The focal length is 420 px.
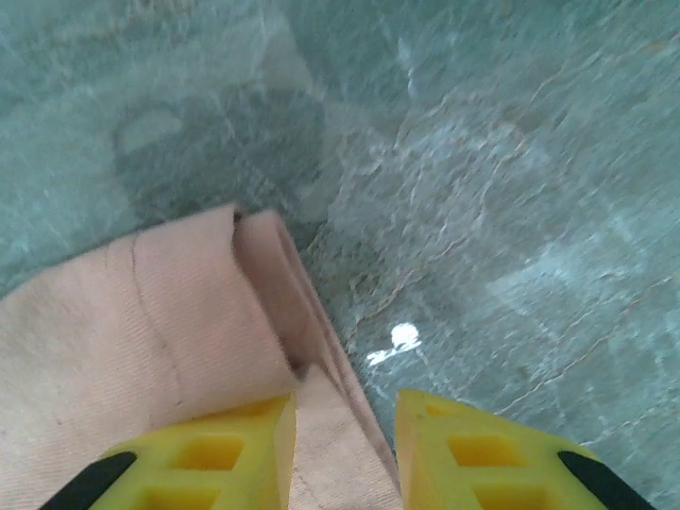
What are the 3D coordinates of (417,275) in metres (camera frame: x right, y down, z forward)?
(0.018, 0.006, 0.105)

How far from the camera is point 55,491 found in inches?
3.80

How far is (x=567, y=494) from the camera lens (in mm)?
54

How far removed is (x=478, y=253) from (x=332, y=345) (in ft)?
0.146

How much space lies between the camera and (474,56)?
94 mm

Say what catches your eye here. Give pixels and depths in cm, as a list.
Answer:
- table [510,214]: 10.6 cm

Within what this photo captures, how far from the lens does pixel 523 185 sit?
0.105 meters

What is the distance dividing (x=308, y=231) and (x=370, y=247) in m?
0.016

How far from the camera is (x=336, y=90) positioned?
0.296ft

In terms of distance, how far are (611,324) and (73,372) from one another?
0.141m

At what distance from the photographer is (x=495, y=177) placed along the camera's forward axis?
10.3cm

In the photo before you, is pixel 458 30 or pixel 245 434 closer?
pixel 245 434

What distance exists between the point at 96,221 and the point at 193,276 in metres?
0.026

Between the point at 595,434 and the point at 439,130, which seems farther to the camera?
the point at 595,434

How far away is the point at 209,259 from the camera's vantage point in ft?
0.269

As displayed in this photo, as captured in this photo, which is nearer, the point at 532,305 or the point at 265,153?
the point at 265,153

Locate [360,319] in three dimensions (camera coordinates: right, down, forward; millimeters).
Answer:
(4, 17, 105)

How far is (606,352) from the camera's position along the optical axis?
125 millimetres
